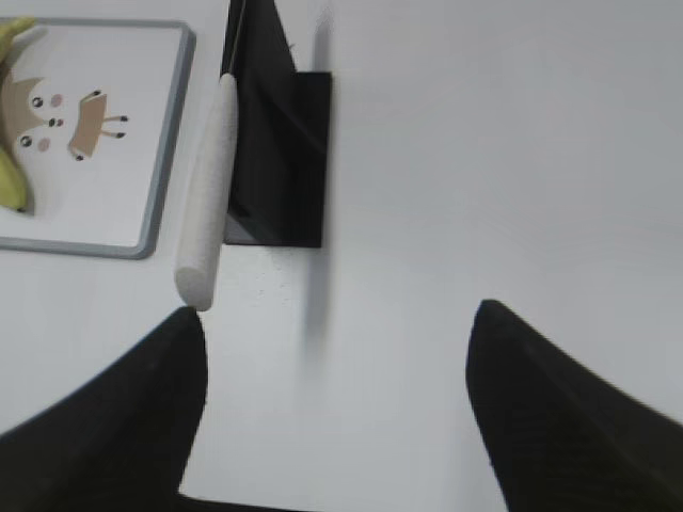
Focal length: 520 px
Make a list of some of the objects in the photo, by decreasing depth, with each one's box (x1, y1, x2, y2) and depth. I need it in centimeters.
1. white tray: [0, 19, 194, 258]; 45.7 cm
2. yellow banana: [0, 17, 35, 211]; 42.1 cm
3. black metal bookend: [222, 0, 332, 247]; 39.0 cm
4. white cylindrical roller: [175, 74, 238, 311]; 26.1 cm

